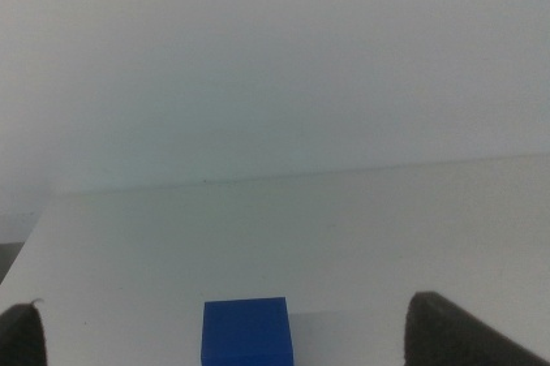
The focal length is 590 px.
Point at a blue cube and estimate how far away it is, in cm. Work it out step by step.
Position in the image: (248, 358)
Opposite edges: (201, 364), (293, 359)
Size in pixels = √((293 − 201)² + (364 − 359)²) = 92 px
Actual size ≈ 4.9 cm
Depth = focal length × actual size ÷ size in pixels = 590 × 4.9 ÷ 92 = 31.4 cm
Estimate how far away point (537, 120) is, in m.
0.598
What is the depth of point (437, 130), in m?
0.604
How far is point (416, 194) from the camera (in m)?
0.568
